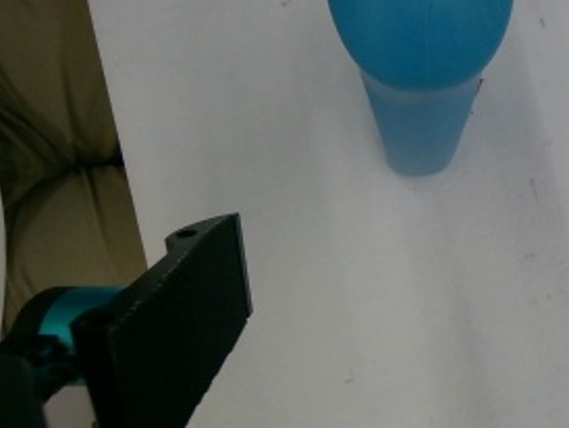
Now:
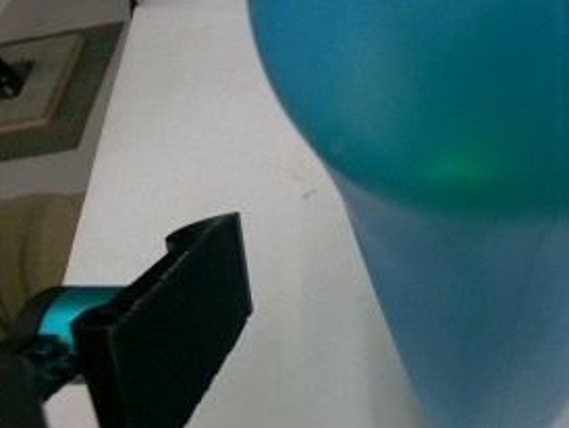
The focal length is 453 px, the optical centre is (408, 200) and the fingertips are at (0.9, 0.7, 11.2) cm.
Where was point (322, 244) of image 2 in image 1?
[304, 45]
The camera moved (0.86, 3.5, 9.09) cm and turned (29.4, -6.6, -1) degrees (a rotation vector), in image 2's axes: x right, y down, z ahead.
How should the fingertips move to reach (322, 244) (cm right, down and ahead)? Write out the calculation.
Same point in image 1: (304, 45)
Lens distortion: small
Without the rotation = (304, 45) rotated by (-29.4, 6.6, 1) degrees = (362, 284)
Shift in x = 362 - 322 = 40 px
Pixels from centre = 362 - 408 = -46 px
Depth = (focal length * move right - pixels from centre * move ahead) / shift = (453 * 0.86 - (-46) * 9.09) / 40 = (389.58 - (-418.14)) / 40 = 807.72 / 40 = 20.2 cm
Right of the camera = (x - centre x) * depth / focal length = (322 - 408) * 20.2 / 453 = -3.8 cm
Down from the camera = (y - centre y) * depth / focal length = (244 - 200) * 20.2 / 453 = 2.0 cm
Offset = (right, down, depth) - fingertips = (-3.8, 2.0, 20.2) - (0.9, 0.7, 11.2) = (-4.7, 1.3, 9.0) cm
Between the fingers? no
